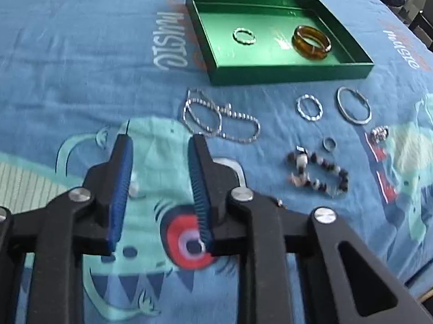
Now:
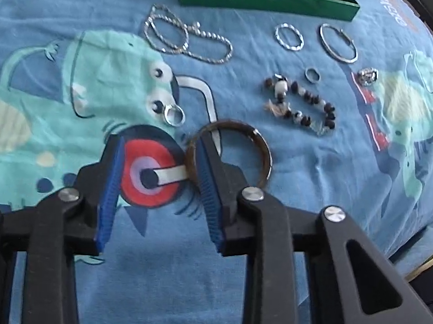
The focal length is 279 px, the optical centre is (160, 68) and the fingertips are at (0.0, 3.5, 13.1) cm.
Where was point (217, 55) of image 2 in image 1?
[246, 134]
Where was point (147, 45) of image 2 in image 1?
[186, 130]
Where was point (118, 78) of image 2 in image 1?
[163, 164]
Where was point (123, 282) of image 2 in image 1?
out of view
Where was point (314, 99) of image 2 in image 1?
[330, 167]
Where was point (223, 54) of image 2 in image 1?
[252, 133]
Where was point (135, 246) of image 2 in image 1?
[185, 300]
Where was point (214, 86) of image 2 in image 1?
[245, 165]
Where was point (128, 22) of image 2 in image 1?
[167, 108]
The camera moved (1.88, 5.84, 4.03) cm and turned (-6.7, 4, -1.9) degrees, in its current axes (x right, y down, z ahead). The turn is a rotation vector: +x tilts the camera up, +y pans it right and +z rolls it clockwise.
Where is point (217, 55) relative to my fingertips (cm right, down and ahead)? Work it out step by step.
Same point in image 1: (246, 134)
Lens distortion: too large to triangulate
Estimated depth ~ 28.9 cm
Right of the camera = (x - centre x) * depth / focal length = (217 - 160) * 28.9 / 279 = 5.9 cm
Down from the camera = (y - centre y) * depth / focal length = (55 - 68) * 28.9 / 279 = -1.3 cm
From the fingertips = (right, down, depth) - fingertips = (5.9, -1.3, 28.9) - (0.0, 3.5, 13.1) = (5.9, -4.8, 15.8) cm
If I closed now, would that point be between the fingertips? no
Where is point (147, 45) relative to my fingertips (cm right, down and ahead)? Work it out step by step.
Same point in image 1: (186, 130)
Lens distortion: small
With the camera's turn undone = (186, 130) rotated by (6.7, -4, 1.9) degrees = (165, 97)
Disparity in y = 97 - 45 = 52 px
Pixels from centre = 97 - 68 = 29 px
Depth = (focal length * move down - pixels from centre * move ahead) / disparity = (279 * 5.84 - 29 * 4.03) / 52 = (1629.36 - 116.87) / 52 = 1512.49 / 52 = 29.1 cm
Right of the camera = (x - centre x) * depth / focal length = (147 - 160) * 29.1 / 279 = -1.4 cm
Down from the camera = (y - centre y) * depth / focal length = (45 - 68) * 29.1 / 279 = -2.4 cm
From the fingertips = (right, down, depth) - fingertips = (-1.4, -2.4, 29.1) - (0.0, 3.5, 13.1) = (-1.4, -5.9, 16.0) cm
If I closed now, would that point be between the fingertips? no
